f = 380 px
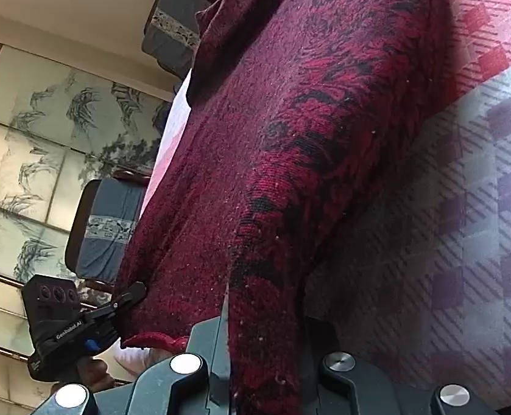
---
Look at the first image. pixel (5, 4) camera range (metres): 1.767
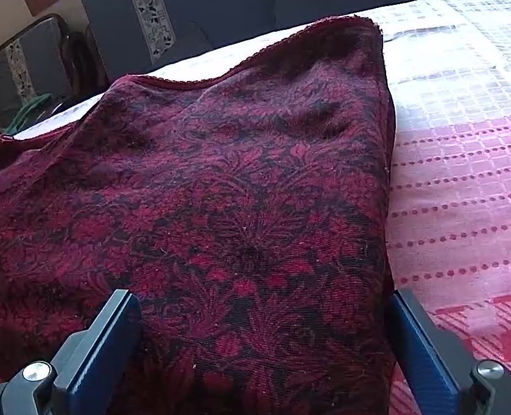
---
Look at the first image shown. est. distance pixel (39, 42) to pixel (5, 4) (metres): 0.391
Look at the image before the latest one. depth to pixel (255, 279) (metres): 0.087
